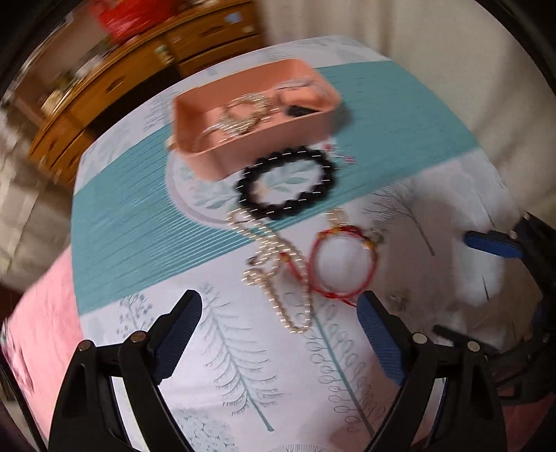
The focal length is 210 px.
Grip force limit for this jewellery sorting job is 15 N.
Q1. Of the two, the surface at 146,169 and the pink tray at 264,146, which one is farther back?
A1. the surface at 146,169

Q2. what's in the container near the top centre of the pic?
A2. It holds a pale beaded strand and some other small jewellery-like items.

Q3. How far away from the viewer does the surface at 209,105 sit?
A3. approx. 249 mm

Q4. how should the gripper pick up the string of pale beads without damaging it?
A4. Pinch the strand gently and lift slowly so it doesn't snag or snap.

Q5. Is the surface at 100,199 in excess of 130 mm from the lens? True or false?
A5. true

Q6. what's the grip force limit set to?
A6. 15 N

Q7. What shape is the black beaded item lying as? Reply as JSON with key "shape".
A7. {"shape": "ring"}

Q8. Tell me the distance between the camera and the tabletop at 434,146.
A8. approx. 204 mm

